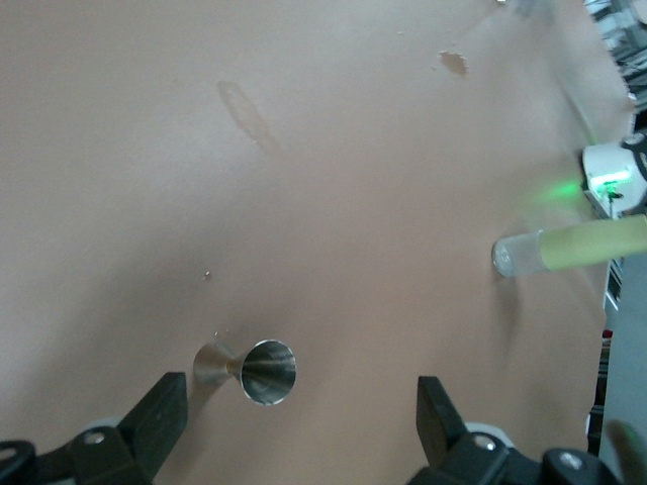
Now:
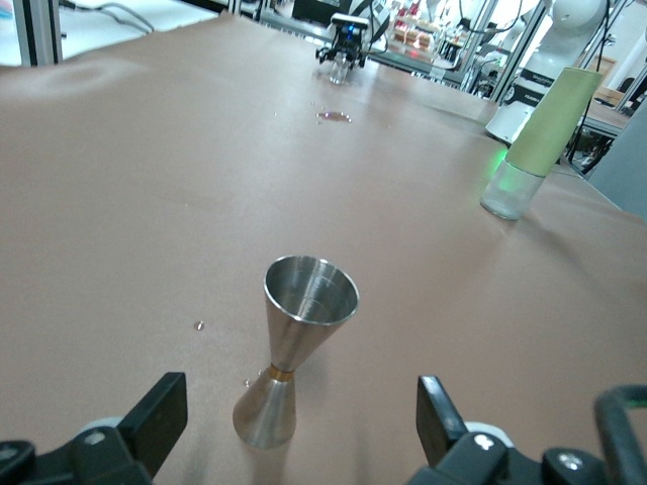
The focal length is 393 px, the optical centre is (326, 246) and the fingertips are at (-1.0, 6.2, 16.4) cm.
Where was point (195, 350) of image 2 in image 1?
[195, 297]
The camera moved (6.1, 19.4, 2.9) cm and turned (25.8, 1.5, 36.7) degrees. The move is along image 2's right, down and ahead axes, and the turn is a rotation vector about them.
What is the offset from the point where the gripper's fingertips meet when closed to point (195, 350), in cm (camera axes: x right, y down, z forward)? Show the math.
Match in image 1: (195, 297)
Lens distortion: small
Without the rotation = (195, 297) rotated by (-25.8, -1.5, -36.7) degrees = (287, 589)
Disparity in y = 589 - 350 = 239 px
Pixels from centre = 589 - 246 = 343 px
Depth = (focal length * move down - pixels from centre * move ahead) / disparity = (393 * 19.4 - 343 * 2.9) / 239 = (7624.2 - 994.7) / 239 = 6629.5 / 239 = 27.7 cm
Right of the camera = (x - centre x) * depth / focal length = (195 - 326) * 27.7 / 393 = -9.2 cm
Down from the camera = (y - centre y) * depth / focal length = (350 - 246) * 27.7 / 393 = 7.3 cm
From the fingertips = (right, down, depth) - fingertips = (-9.2, 7.3, 27.7) - (-1.0, 6.2, 16.4) = (-8.2, 1.1, 11.3) cm
Is that point where the fingertips would close? no
